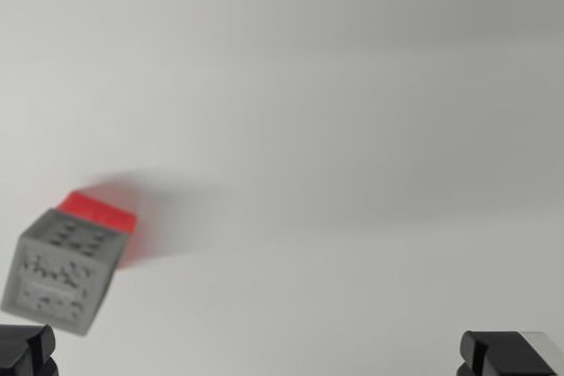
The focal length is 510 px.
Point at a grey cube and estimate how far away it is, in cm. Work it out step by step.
Pixel: (68, 255)
Edge pixels: (14, 254), (107, 286)
Span in the image = sqrt((107 - 14)**2 + (286 - 254)**2) = 98 px
Real span ~ 5.8 cm
Distance = focal length * real span / span in the image = 510 * 5.8 / 98 = 30.2 cm
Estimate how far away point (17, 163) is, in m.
0.40
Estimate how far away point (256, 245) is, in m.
0.43
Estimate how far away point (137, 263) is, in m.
0.43
